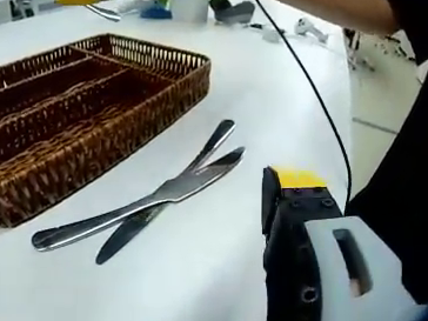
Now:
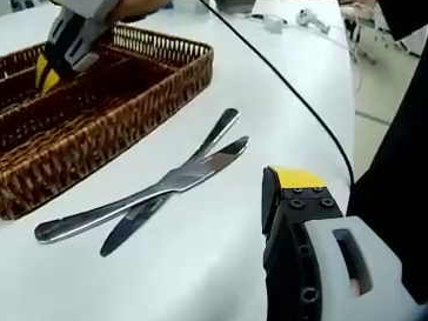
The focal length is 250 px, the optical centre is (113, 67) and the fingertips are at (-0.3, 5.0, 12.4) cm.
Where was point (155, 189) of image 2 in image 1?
[150, 199]
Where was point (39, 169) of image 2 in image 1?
[36, 179]
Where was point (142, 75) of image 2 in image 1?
[140, 87]
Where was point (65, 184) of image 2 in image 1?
[62, 193]
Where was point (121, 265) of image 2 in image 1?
[118, 272]
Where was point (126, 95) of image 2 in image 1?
[123, 106]
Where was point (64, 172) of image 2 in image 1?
[61, 182]
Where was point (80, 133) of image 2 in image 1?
[77, 144]
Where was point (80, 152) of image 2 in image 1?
[77, 162]
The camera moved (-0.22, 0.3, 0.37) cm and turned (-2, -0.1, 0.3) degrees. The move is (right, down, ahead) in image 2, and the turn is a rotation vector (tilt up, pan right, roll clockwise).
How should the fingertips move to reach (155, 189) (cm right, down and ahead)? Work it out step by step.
Same point in image 1: (150, 199)
Lens distortion: too large to triangulate
Estimated depth ≈ 20.0 cm
Right of the camera ≈ 3.6 cm
Down from the camera ≈ 10.8 cm
Offset = (right, down, depth) - fingertips = (3.6, 10.8, 20.0) - (-0.3, 5.0, 12.4) = (3.9, 5.8, 7.6) cm
If I closed now, would that point be between the fingertips? no
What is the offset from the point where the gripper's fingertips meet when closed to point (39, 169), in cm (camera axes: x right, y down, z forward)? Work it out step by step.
Same point in image 1: (36, 179)
Lens distortion: too large to triangulate
Estimated depth ≈ 17.9 cm
Right of the camera ≈ -5.9 cm
Down from the camera ≈ 8.1 cm
Offset = (right, down, depth) - fingertips = (-5.9, 8.1, 17.9) - (-0.3, 5.0, 12.4) = (-5.6, 3.1, 5.5) cm
If I closed now, would that point be between the fingertips? no
